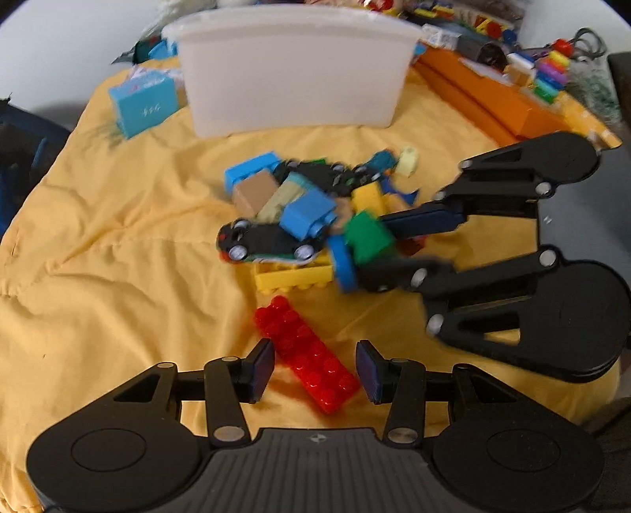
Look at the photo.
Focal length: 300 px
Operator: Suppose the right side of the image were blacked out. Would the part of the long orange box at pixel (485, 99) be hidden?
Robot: yes
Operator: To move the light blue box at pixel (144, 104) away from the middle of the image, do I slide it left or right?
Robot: left
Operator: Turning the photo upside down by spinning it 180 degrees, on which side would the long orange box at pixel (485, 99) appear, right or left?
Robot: left
